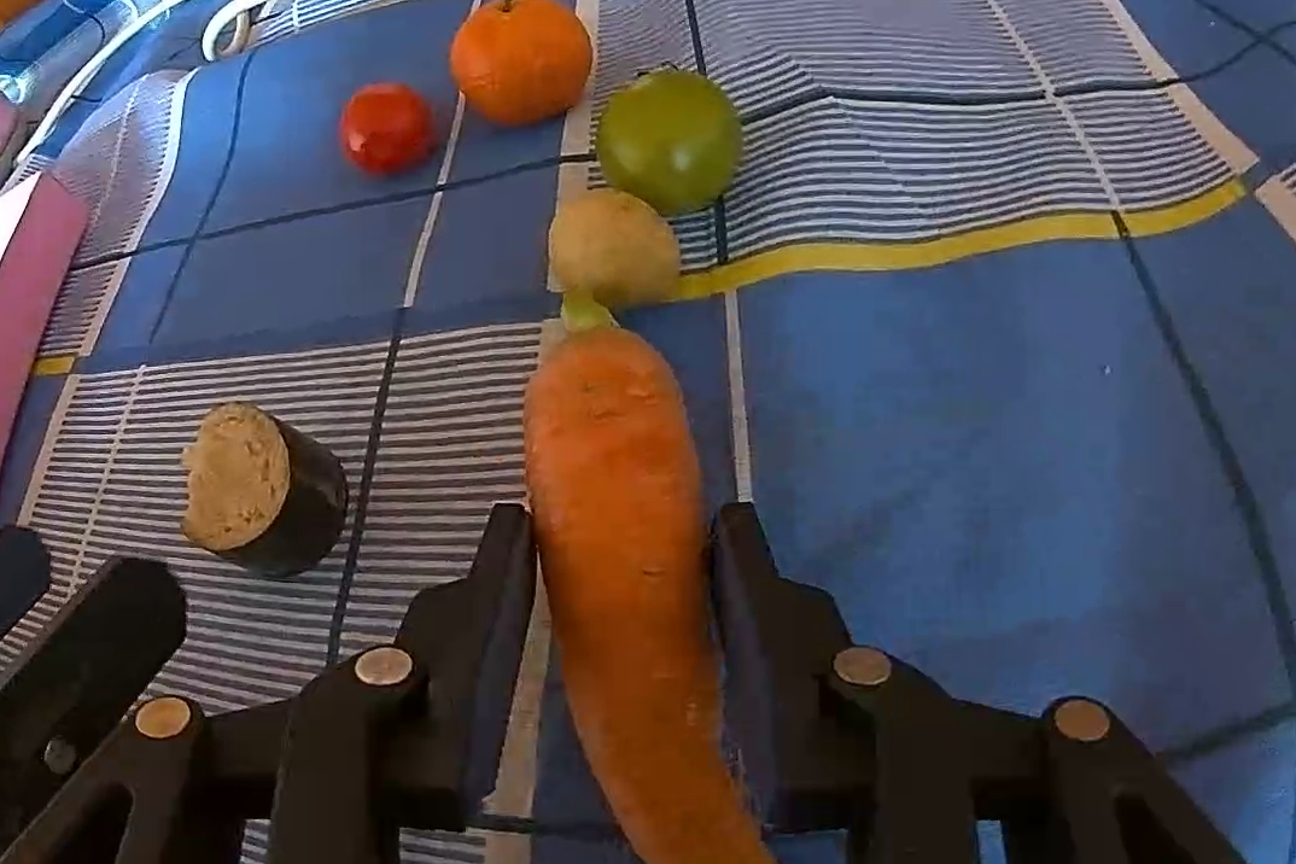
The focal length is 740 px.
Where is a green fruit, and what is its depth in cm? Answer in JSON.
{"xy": [671, 129], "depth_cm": 15.6}
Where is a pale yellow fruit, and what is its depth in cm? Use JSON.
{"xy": [611, 250], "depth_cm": 14.8}
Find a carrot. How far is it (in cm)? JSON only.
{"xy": [611, 451], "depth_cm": 11.4}
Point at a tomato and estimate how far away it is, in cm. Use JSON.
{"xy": [389, 118], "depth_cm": 19.8}
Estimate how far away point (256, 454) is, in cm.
13.3
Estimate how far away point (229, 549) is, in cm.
12.4
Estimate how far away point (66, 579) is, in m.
0.15
